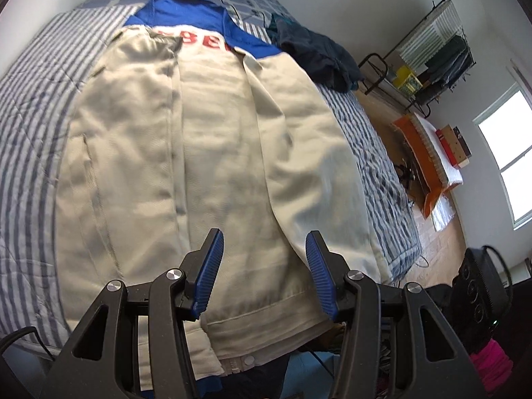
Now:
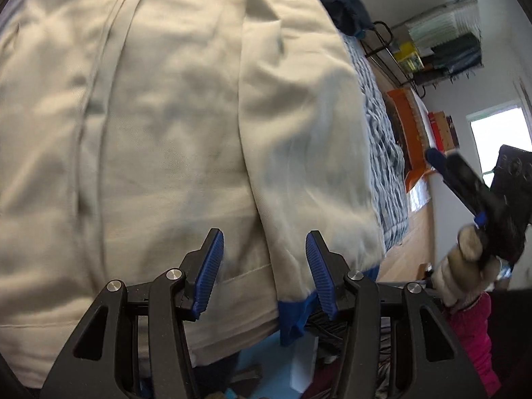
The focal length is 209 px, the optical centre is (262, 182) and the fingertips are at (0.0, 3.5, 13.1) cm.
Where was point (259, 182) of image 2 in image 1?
[293, 239]
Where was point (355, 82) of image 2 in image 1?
[348, 151]
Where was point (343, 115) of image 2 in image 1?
[340, 182]
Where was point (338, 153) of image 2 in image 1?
[340, 212]
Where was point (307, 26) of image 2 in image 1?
[306, 110]
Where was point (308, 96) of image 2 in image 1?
[314, 177]
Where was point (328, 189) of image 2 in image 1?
[335, 237]
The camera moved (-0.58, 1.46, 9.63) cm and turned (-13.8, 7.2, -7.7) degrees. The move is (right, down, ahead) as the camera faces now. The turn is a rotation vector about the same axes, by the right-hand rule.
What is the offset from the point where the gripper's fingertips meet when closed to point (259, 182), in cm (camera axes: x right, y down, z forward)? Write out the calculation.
Match in image 1: (293, 239)
Lens distortion: too large to triangulate
Estimated depth ≈ 15.7 cm
Right of the camera = (x - centre x) · depth / focal length = (259 - 262) · 15.7 / 209 = -0.2 cm
Down from the camera = (y - centre y) · depth / focal length = (182 - 182) · 15.7 / 209 = 0.0 cm
From the fingertips = (right, down, depth) - fingertips = (-0.2, 0.0, 15.7) - (0.0, 3.5, 13.1) = (-0.2, -3.5, 2.6) cm
Between the fingers? no
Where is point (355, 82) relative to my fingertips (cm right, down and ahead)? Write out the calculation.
Match in image 1: (348, 151)
Lens distortion: too large to triangulate
Estimated depth ≈ 21.7 cm
Right of the camera ≈ 11.5 cm
Down from the camera ≈ -12.4 cm
From the fingertips = (right, down, depth) - fingertips = (11.5, -12.4, 21.7) - (0.0, 3.5, 13.1) = (11.5, -15.9, 8.6) cm
Between the fingers? no
